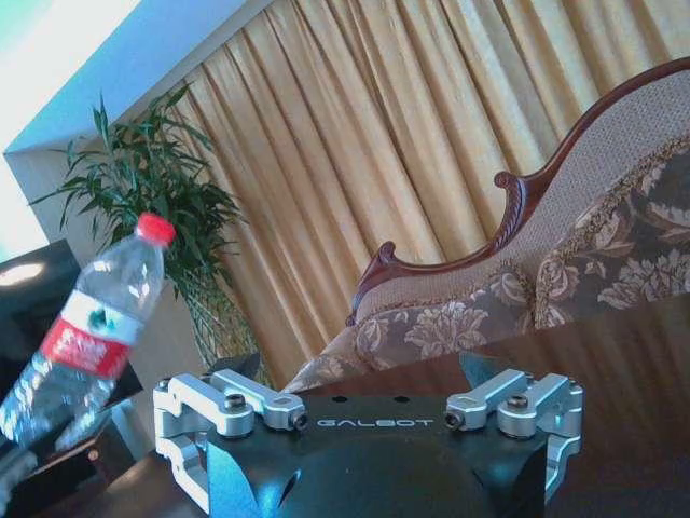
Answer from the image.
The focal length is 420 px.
Does the bottle at (92, 325) appear closer to the camera than the surface at (626, 316) in this picture?
Yep

From where the camera stands, is the surface at (371, 280) or the surface at (451, 199) closer? Tell me briefly.
That's the surface at (371, 280).

The surface at (176, 267) — depth? Tell me briefly.
That's 2.17 meters.

Estimate how far from the lens the surface at (488, 87) is. Tell me briefly.
Somewhere near 2.01 meters.

So how far away from us is the surface at (418, 90) in this picture? Tell me briefly.
About 2.16 meters.

Give me the range from the camera to the surface at (412, 100). Tell me briefly.
The depth is 2.19 meters.

